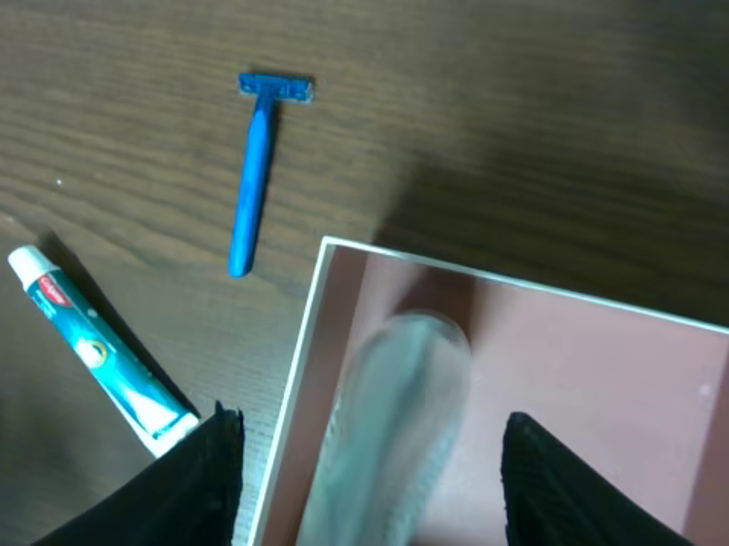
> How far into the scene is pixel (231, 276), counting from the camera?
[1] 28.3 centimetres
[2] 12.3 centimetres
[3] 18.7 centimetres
[1]
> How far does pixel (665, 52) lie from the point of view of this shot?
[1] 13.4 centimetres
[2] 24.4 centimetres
[2]
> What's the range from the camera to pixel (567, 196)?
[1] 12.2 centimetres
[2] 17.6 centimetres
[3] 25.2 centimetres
[3]
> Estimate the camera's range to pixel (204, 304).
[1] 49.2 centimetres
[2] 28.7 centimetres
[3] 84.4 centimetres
[2]
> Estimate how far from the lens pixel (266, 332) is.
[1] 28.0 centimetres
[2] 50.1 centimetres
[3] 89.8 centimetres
[1]
